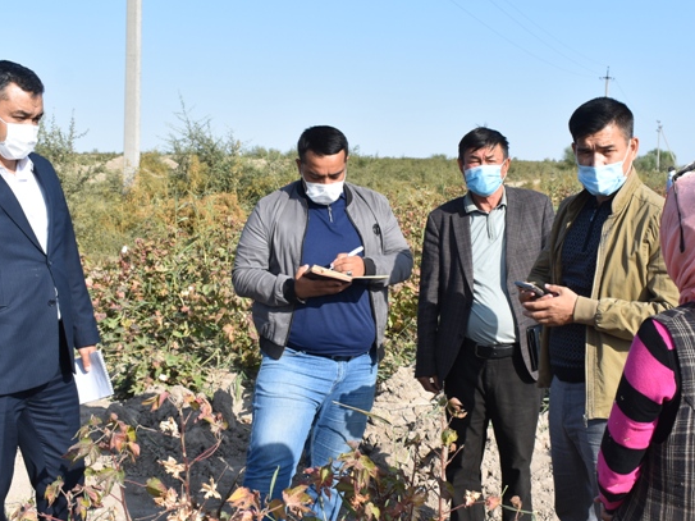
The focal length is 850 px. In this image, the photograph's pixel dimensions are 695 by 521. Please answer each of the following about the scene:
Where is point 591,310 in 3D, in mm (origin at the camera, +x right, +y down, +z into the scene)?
(773, 158, 2686)

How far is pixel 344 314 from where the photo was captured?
324 cm

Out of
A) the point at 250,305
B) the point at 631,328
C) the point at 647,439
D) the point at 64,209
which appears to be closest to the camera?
the point at 647,439

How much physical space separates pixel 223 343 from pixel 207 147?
771 centimetres

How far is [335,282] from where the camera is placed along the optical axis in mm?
3100

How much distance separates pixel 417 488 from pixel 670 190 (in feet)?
3.35

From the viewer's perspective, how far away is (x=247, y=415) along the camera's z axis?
502 cm

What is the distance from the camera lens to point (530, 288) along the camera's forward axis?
109 inches

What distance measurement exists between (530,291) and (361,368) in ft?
2.68

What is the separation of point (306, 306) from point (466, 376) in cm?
73

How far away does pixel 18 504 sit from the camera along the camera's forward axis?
12.4ft

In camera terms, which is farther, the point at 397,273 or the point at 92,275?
the point at 92,275

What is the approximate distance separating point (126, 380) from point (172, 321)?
493mm

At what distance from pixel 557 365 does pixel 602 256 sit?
0.41 m

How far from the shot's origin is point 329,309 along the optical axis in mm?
3227

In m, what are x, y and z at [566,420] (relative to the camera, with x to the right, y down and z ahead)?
(0.74, 0.54, 2.85)

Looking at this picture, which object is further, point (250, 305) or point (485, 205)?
point (250, 305)

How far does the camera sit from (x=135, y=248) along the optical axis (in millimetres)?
5931

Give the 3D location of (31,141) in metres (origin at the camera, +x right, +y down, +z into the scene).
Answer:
(-1.09, -0.41, 2.93)

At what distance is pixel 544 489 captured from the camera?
13.9 ft

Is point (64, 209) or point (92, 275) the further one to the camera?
point (92, 275)

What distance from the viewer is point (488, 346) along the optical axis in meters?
3.37

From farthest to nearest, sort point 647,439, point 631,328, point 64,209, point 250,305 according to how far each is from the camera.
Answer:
point 250,305 > point 64,209 > point 631,328 > point 647,439
